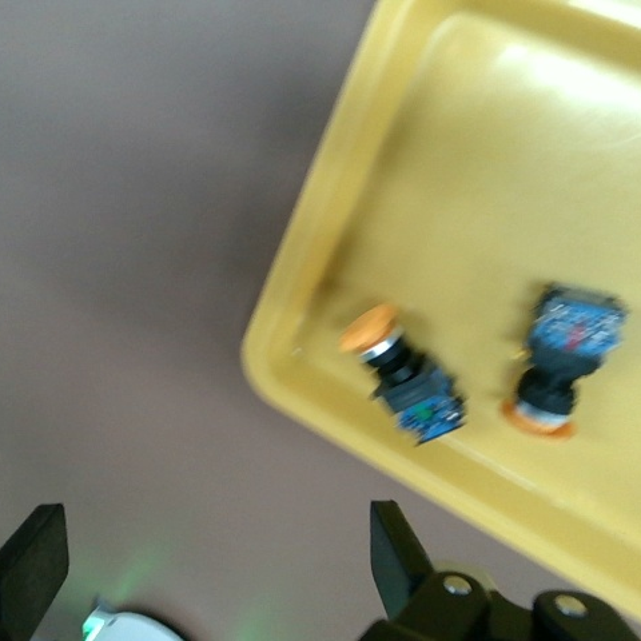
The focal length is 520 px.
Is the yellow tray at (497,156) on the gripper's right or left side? Right
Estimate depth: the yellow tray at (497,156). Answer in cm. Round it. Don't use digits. Twenty-six centimetres
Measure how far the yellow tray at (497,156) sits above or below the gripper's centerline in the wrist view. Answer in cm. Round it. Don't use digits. Thirteen centimetres up
